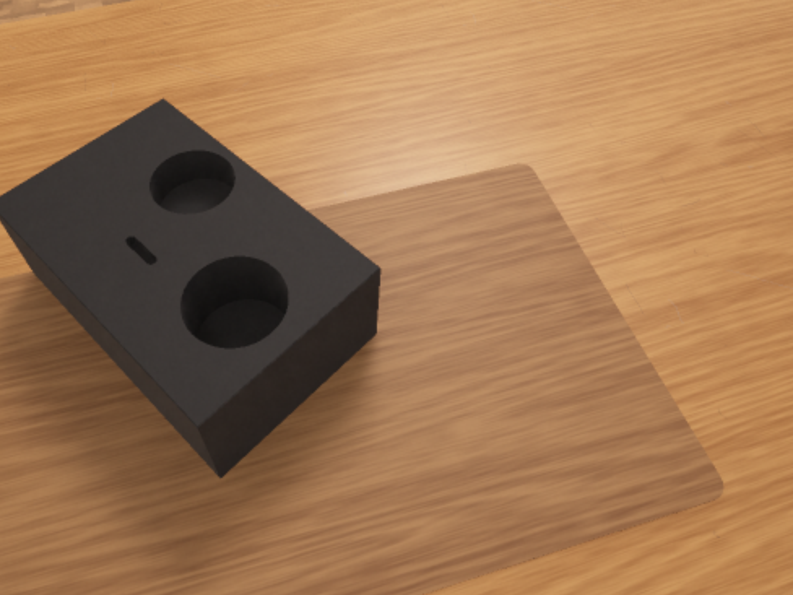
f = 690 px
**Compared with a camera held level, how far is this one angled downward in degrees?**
58°

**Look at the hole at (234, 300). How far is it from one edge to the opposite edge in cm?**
4.4 cm

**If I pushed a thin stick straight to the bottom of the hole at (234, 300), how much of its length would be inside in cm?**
3.5 cm

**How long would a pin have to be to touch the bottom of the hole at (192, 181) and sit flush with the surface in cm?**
2.1 cm

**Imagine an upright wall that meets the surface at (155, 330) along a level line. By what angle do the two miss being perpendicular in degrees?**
0°

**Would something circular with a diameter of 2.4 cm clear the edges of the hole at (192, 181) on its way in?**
Yes

